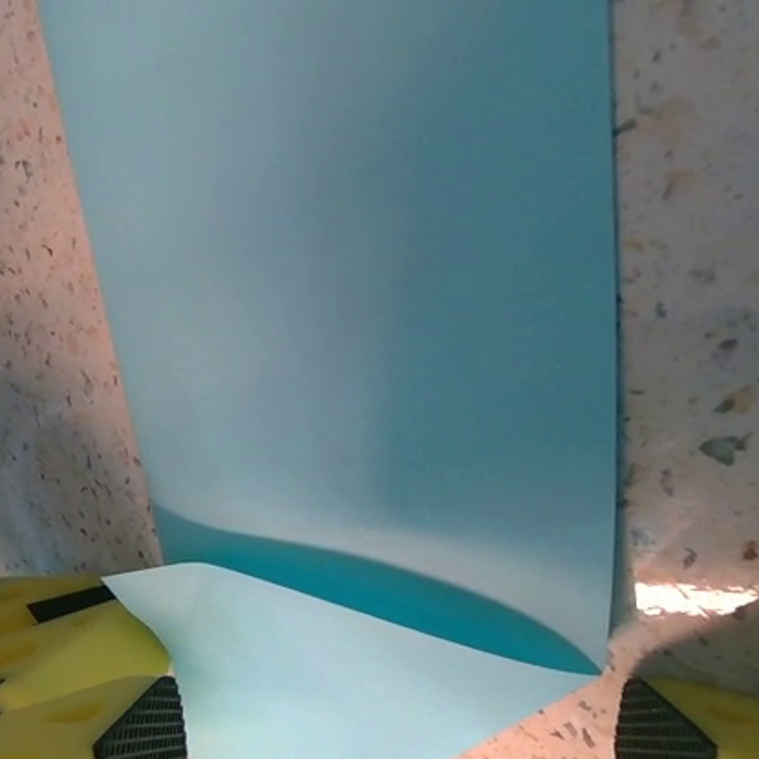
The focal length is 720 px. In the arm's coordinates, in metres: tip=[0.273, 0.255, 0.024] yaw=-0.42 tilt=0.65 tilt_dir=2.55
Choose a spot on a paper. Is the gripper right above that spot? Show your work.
Paper: pixel (350, 277)
Where the gripper would land: (471, 646)
Gap right in the picture ≈ -0.020 m
Gap up in the picture ≈ 0.052 m
Picture right, in the arm's axes = (cos(yaw), sin(yaw)) = (cos(-0.42), sin(-0.42)) = (0.913, -0.408)
Picture up, in the arm's axes = (-sin(yaw), cos(yaw)) = (0.408, 0.913)
Move = gap right * picture right + gap up * picture up = -0.020 * (0.913, -0.408) + 0.052 * (0.408, 0.913) = (0.003, 0.056) m
Goal = tip + move = (0.273, 0.255) + (0.003, 0.056) = (0.276, 0.311) m
Length of the move = sqrt(0.003^2 + 0.056^2) = 0.056 m
Lined up (within 0.02 m)? 0.056 >= 0.02, so no
